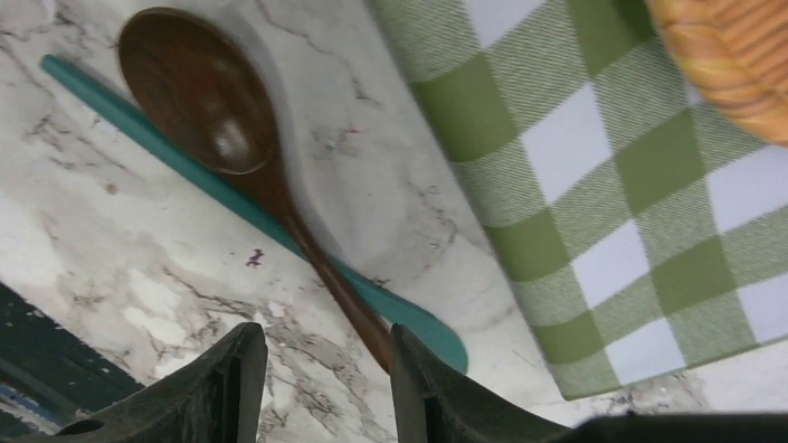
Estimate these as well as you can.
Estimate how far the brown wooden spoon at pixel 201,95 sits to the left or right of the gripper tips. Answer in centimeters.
3.1 left
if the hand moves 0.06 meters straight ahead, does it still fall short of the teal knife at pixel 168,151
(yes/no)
No.
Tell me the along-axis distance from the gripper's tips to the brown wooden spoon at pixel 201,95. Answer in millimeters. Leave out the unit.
33
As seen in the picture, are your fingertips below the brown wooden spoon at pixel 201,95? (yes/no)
Yes.
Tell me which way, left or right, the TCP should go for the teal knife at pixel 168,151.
left
